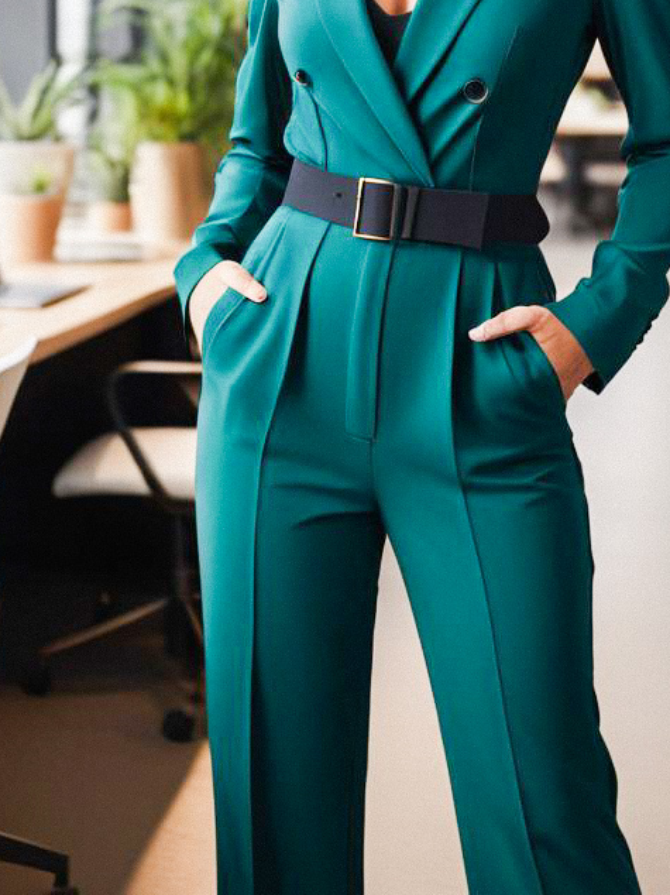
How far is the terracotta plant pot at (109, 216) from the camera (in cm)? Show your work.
Opposite edges: (87, 216), (132, 216)
Real size: about 12.8 cm
Apparent size = 132 - 87 = 45 px
Focal length: about 1920 px
Depth = focal length * real size / apparent size = 1920 * 12.8 / 45 = 546.1 cm
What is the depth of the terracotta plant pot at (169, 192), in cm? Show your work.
Opposite edges: (167, 142), (167, 242)
Real size: about 27.3 cm
Apparent size = 242 - 142 = 100 px
Depth = focal length * real size / apparent size = 1920 * 27.3 / 100 = 524.2 cm
